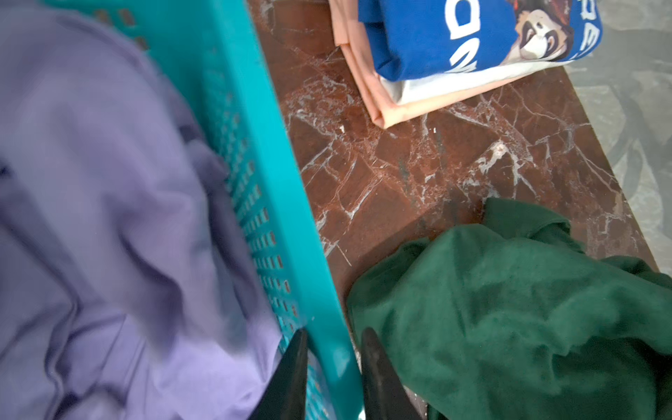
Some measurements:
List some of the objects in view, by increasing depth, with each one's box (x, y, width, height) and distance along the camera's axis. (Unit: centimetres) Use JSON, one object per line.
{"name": "blue folded shirt", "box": [358, 0, 244, 81], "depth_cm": 16.4}
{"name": "dark green cloth", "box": [347, 198, 325, 222], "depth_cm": 17.4}
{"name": "white folded shirt", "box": [380, 61, 191, 44], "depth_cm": 19.8}
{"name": "peach folded cloth", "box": [329, 0, 194, 128], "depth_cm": 21.2}

